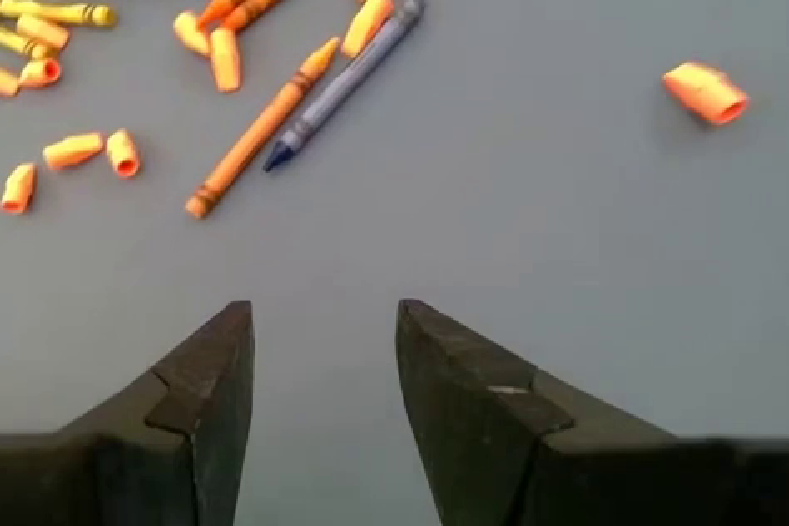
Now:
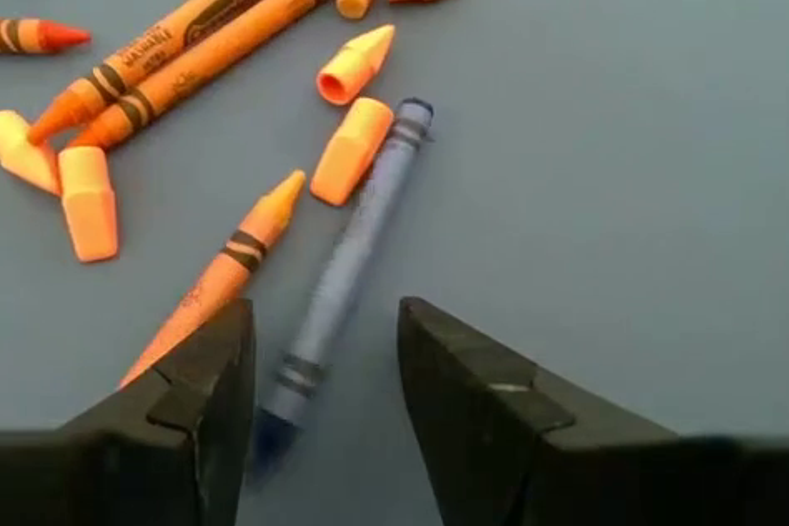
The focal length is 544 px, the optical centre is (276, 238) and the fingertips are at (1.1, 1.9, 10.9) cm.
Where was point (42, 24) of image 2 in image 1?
out of view
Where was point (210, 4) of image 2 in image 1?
out of view
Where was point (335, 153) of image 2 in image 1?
[355, 28]
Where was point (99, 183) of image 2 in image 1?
[230, 49]
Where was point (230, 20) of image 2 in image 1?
out of view
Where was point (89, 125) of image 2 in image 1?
[226, 17]
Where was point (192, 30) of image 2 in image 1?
out of view
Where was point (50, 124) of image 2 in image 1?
[207, 17]
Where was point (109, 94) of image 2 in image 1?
out of view
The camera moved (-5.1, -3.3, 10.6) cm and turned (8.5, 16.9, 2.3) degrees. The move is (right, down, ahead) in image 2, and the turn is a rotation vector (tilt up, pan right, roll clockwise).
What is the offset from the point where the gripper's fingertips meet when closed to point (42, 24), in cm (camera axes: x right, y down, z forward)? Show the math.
Same point in image 1: out of view, so can't triangulate
Depth by eye ≈ 14.0 cm
Right of the camera = (x − centre x) × depth ÷ focal length = (42 − 276) × 14.0 ÷ 544 = -6.0 cm
Down from the camera = (y − centre y) × depth ÷ focal length = (24 − 238) × 14.0 ÷ 544 = -5.5 cm
Offset = (right, down, depth) − fingertips = (-6.0, -5.5, 14.0) − (1.1, 1.9, 10.9) = (-7.1, -7.4, 3.1) cm
Would the fingertips close on that exact spot? no
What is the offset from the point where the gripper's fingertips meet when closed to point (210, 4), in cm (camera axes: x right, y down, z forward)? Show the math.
Same point in image 1: out of view, so can't triangulate
Depth by eye ≈ 13.9 cm
Right of the camera = (x − centre x) × depth ÷ focal length = (210 − 276) × 13.9 ÷ 544 = -1.7 cm
Down from the camera = (y − centre y) × depth ÷ focal length = (4 − 238) × 13.9 ÷ 544 = -6.0 cm
Offset = (right, down, depth) − fingertips = (-1.7, -6.0, 13.9) − (1.1, 1.9, 10.9) = (-2.8, -7.9, 3.0) cm
Would the fingertips close on that exact spot? no
